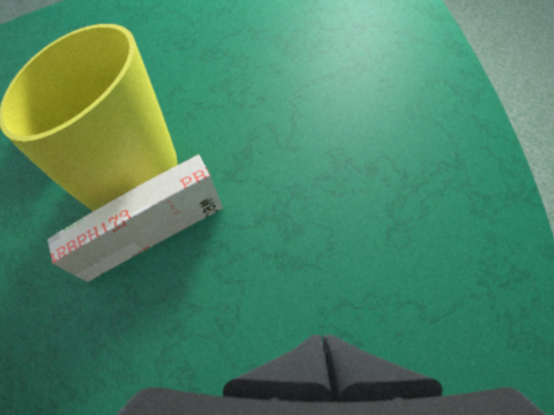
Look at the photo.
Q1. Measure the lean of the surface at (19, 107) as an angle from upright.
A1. around 1 deg

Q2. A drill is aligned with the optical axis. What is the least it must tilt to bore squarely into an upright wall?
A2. around 64 deg

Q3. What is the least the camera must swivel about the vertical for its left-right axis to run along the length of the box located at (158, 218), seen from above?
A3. around 30 deg

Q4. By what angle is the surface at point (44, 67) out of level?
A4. around 89 deg

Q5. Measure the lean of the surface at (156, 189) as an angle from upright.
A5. around 90 deg

